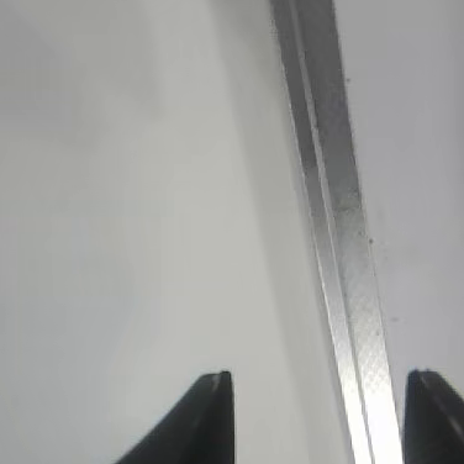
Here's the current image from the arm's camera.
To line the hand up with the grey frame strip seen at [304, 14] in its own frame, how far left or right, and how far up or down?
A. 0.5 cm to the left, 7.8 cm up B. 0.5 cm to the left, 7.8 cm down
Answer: A. 0.5 cm to the left, 7.8 cm up
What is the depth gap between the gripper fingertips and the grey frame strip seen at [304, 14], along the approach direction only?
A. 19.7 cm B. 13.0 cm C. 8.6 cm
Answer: C. 8.6 cm
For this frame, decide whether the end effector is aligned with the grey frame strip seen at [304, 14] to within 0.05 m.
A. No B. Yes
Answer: A. No
